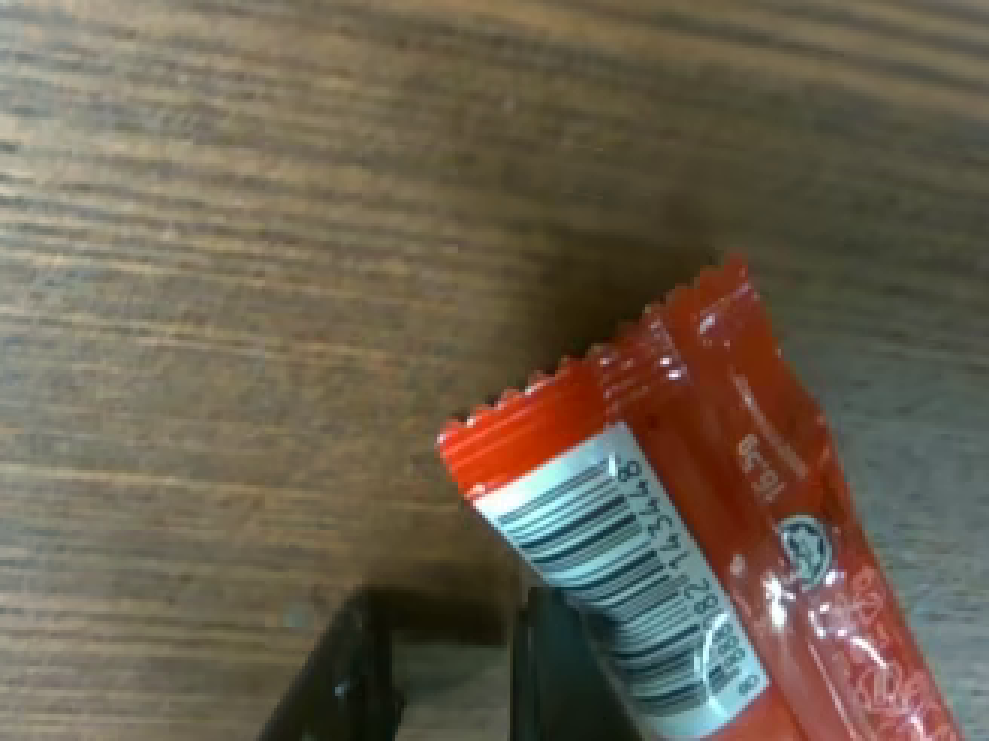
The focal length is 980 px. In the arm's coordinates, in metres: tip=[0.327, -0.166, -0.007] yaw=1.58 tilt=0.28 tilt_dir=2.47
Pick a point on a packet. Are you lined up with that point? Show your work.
Packet: at (649, 468)
Where the gripper would land: (442, 620)
Gap right in the image: about 0.017 m
Gap up in the image: about 0.020 m
Image right, in the arm's axes = (cos(yaw), sin(yaw)) = (cos(1.58), sin(1.58)) = (-0.009, 1.000)
Image up, in the arm's axes = (-sin(yaw), cos(yaw)) = (-1.000, -0.009)
Move = gap right * image right + gap up * image up = 0.017 * (-0.009, 1.000) + 0.020 * (-1.000, -0.009) = (-0.020, 0.017) m
New position = tip + move = (0.327, -0.166) + (-0.020, 0.017) = (0.307, -0.149) m
Length of the move = sqrt((-0.020)^2 + 0.017^2) = 0.026 m
Lined up (within 0.02 m)? 0.026 >= 0.02, so no
